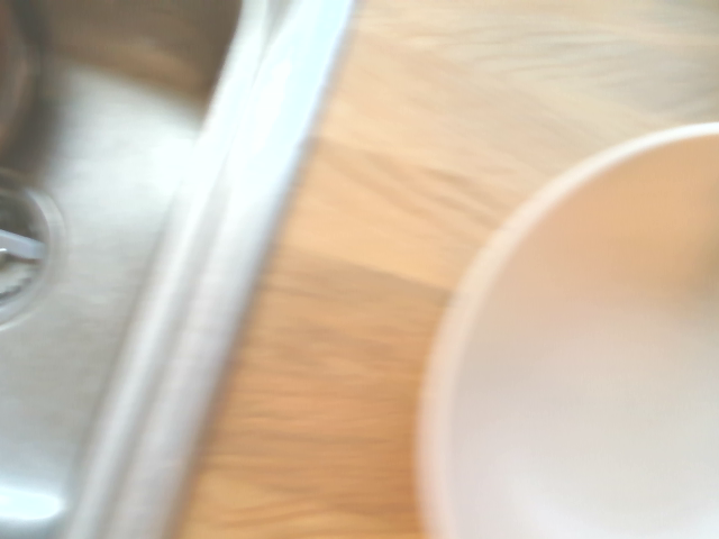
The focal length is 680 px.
Prompt: Which one is closer to the lens, the point at (x=46, y=30) or the point at (x=618, y=175), in this image? Use a full sentence.
Response: Looking at the point at (x=46, y=30) and the point at (x=618, y=175), the camera sits closer to the point at (x=618, y=175).

Prompt: what is distance of the point at (x=272, y=439) to the camera
A rough figure will do. Use a full sentence.
Response: The point at (x=272, y=439) sits 306 mm from the camera.

Prompt: in the picture how much farther away the point at (x=19, y=413) is than the point at (x=233, y=202)
A rough figure will do. Use a full sentence.
Response: Behind the point at (x=233, y=202), at a greater camera distance, sits the point at (x=19, y=413), by 171 mm.

